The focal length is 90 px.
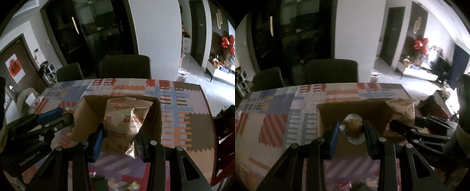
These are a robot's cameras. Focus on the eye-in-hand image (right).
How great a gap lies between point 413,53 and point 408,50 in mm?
212

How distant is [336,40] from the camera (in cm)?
95.8

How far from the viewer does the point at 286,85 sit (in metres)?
1.429

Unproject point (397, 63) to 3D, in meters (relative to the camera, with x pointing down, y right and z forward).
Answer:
(-0.998, 1.266, 2.100)

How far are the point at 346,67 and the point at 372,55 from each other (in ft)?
2.789

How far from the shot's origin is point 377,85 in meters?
0.572

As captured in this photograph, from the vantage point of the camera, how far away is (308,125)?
345mm

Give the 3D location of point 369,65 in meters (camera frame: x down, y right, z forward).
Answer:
(-0.547, 0.287, 1.326)

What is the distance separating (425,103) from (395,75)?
1979mm

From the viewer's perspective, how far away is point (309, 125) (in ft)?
1.130

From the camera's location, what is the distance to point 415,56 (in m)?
1.849

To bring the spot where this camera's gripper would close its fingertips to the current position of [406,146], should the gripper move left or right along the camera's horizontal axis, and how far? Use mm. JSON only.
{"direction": "right", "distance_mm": 48}

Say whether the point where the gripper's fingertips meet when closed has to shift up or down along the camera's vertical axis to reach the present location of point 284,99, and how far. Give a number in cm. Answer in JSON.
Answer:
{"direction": "up", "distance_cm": 3.9}

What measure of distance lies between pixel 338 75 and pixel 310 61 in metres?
0.225

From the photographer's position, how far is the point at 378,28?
88.4 cm

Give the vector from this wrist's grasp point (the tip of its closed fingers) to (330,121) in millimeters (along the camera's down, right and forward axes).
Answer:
(40, -72, 174)

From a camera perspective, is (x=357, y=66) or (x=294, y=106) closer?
(x=294, y=106)

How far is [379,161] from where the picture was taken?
0.878 ft

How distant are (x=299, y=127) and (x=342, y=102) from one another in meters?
0.243

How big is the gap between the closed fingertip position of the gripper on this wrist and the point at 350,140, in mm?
25

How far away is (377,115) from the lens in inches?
13.39

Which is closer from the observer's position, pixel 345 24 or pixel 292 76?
pixel 345 24

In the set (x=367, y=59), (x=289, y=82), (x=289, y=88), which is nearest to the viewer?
(x=289, y=88)

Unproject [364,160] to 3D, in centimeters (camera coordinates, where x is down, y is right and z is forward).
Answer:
(21.7, 4.6, 27.1)

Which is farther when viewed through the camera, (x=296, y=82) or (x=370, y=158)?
(x=296, y=82)

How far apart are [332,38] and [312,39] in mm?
305

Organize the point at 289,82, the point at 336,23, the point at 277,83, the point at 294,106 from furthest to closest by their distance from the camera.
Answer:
the point at 289,82 → the point at 336,23 → the point at 277,83 → the point at 294,106
